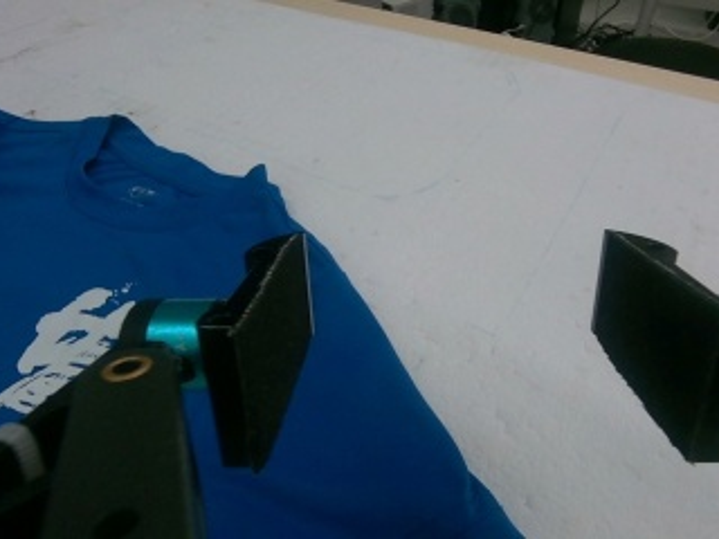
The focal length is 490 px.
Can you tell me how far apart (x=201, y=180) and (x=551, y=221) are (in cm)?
19.6

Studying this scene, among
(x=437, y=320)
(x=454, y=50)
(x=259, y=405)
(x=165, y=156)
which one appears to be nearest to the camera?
(x=259, y=405)

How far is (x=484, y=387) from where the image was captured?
18.6cm

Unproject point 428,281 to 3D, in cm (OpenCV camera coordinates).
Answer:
(3.2, 0.6, 22.6)

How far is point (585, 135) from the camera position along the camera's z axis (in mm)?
294

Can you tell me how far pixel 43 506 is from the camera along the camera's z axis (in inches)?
2.28

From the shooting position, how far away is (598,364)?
18.7cm

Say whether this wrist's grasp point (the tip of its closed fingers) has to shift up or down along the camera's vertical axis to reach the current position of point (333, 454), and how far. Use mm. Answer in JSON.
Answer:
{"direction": "down", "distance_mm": 58}

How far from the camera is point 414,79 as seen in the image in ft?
1.183

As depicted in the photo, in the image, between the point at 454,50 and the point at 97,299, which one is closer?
the point at 97,299

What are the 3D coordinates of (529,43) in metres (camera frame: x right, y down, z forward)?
(0.140, -0.186, 0.390)

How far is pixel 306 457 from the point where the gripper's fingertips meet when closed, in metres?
0.092

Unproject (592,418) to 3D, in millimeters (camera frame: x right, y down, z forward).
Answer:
(86, 55, 172)

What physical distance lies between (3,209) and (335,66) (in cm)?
24.0

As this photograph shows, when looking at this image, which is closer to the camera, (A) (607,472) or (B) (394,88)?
(A) (607,472)

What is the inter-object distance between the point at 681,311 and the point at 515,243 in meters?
0.165

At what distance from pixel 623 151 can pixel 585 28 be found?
5.895 feet

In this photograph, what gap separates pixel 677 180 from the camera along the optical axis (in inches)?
10.10

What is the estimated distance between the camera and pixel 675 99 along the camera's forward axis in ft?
1.027

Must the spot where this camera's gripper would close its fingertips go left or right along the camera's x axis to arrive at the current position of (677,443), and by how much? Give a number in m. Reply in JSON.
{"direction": "right", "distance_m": 0.034}

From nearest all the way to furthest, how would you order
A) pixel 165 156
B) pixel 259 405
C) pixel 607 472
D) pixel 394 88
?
pixel 259 405 < pixel 607 472 < pixel 165 156 < pixel 394 88

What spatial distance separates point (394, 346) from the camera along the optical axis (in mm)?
204

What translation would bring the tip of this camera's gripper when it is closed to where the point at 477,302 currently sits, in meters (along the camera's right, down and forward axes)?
(0.034, 0.008, 0.103)

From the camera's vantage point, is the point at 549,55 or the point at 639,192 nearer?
the point at 639,192

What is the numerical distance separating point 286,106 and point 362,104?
0.054 meters

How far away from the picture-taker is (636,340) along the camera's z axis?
88 mm

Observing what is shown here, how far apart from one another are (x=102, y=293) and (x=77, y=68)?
0.917 ft
